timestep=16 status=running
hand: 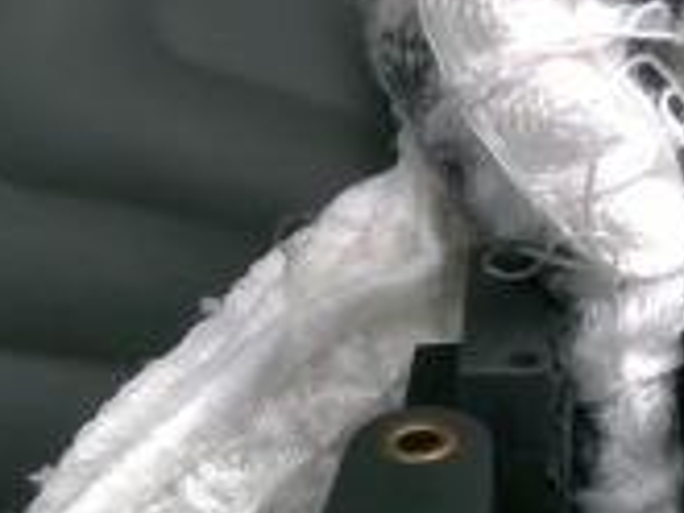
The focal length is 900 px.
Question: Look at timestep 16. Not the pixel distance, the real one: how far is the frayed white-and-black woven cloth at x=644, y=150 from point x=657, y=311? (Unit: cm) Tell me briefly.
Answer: Around 1.5 cm.

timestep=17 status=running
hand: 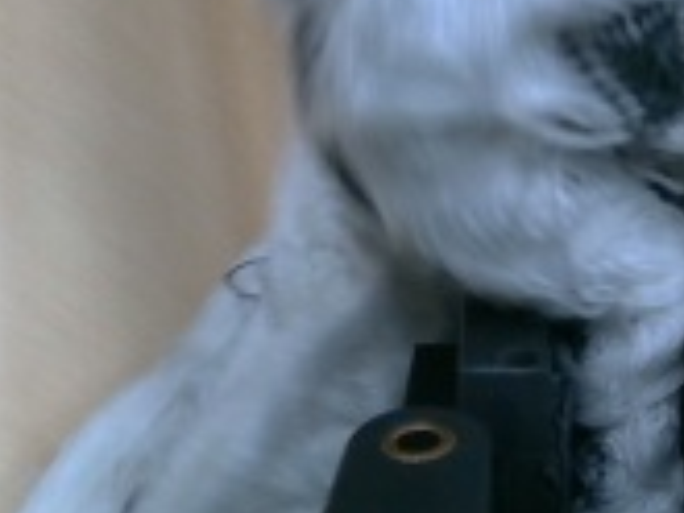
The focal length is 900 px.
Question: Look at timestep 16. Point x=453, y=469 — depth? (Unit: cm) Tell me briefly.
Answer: Somewhere near 6.7 cm.

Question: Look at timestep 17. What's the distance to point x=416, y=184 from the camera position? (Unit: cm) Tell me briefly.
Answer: The camera is 8.3 cm from point x=416, y=184.

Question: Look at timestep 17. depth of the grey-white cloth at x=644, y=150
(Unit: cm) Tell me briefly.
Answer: Somewhere near 7.8 cm.

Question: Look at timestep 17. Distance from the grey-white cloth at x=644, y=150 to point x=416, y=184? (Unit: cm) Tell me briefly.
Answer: Best guess: 2.1 cm.

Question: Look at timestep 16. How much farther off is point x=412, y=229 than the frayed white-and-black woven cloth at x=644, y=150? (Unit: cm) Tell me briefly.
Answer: That's about 2.3 cm.

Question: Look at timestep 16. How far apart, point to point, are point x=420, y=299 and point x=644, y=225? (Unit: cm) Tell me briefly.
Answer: The distance is about 3.0 cm.

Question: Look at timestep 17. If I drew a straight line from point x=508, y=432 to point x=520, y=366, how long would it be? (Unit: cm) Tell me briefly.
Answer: I'd say 0.6 cm.

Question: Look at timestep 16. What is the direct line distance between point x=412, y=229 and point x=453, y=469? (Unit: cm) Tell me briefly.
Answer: I'd say 4.1 cm.

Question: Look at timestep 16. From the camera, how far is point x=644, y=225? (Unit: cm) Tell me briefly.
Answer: Roughly 8.0 cm.

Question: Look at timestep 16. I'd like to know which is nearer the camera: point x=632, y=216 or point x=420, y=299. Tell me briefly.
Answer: Point x=632, y=216, I think.

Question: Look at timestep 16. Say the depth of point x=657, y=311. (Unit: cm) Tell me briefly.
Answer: That's 8.0 cm.

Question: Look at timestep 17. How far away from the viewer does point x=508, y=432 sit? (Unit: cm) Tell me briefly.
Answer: That's 7.5 cm.

